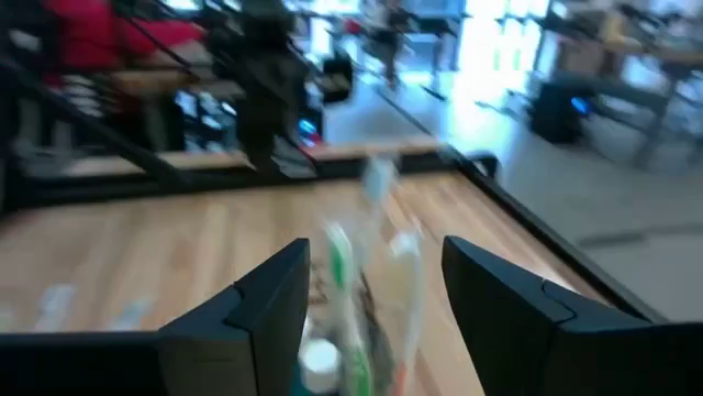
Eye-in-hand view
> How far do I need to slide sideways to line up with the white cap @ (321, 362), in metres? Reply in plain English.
Taken left-right from the claw, the white cap @ (321, 362) is located 0.027 metres to the left.
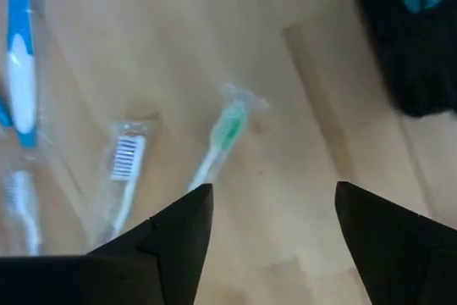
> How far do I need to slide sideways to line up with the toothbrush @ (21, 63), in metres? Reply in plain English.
Taken left-right from the claw, the toothbrush @ (21, 63) is located 0.158 metres to the left.
